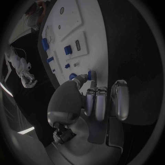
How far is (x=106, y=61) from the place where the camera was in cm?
10.6

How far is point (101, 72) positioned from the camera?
0.431ft

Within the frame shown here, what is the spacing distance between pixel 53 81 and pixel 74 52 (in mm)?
533

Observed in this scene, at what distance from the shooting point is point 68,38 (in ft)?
0.420

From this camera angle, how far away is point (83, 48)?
11.6cm

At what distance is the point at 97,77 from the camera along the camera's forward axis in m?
0.148

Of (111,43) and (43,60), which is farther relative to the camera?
(43,60)

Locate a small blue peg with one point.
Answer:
(90,75)

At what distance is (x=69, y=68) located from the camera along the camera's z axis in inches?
8.11

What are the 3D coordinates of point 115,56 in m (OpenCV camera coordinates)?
(0.079, -0.052, 0.092)

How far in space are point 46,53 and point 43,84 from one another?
119.8 centimetres

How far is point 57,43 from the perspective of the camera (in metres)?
0.165

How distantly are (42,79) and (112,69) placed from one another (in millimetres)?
1638

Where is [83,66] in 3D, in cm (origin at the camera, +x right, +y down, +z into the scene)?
(0.2, -4.4, 15.6)

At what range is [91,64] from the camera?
0.444ft

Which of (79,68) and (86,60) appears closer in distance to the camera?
(86,60)

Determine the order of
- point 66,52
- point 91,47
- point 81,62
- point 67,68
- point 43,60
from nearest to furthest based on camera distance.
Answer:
point 91,47
point 66,52
point 81,62
point 67,68
point 43,60

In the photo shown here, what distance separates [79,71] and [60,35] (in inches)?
5.29
